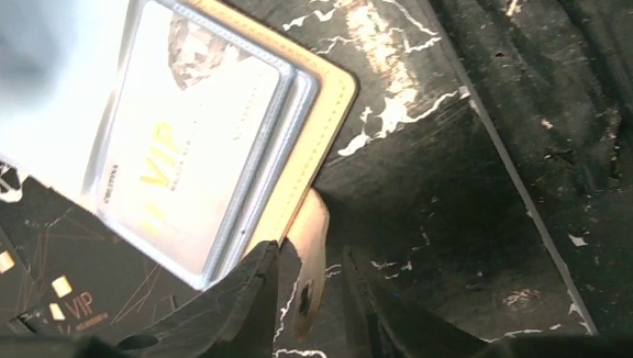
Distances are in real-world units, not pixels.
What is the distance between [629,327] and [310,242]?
109mm

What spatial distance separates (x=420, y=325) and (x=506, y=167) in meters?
0.075

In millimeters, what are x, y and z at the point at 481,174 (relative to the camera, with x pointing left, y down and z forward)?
(-50, -1, 144)

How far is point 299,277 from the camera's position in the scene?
175 mm

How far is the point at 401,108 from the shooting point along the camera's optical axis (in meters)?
0.148

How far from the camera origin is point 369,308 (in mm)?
91

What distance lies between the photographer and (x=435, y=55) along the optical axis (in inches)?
5.51

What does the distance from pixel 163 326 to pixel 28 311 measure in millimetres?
212

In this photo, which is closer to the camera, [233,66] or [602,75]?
[602,75]

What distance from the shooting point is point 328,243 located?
16.9 centimetres

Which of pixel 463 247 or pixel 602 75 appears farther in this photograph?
pixel 463 247

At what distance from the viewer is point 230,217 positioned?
171 mm

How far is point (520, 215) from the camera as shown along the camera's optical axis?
14.2cm

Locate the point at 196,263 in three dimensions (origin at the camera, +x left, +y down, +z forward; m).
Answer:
(0.047, 0.033, 0.183)

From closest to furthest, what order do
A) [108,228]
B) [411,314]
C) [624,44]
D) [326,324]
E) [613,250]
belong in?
[411,314]
[624,44]
[613,250]
[326,324]
[108,228]

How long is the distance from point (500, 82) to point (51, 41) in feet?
0.524

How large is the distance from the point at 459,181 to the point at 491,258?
2.7 centimetres

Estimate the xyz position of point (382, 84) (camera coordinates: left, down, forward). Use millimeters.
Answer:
(-21, -29, 148)

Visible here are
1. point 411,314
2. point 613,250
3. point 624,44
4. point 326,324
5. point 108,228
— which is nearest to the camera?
point 411,314

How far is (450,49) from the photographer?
0.143 metres

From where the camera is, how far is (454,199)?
149 mm

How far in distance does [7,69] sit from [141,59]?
64 millimetres

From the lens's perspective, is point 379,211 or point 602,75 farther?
point 379,211
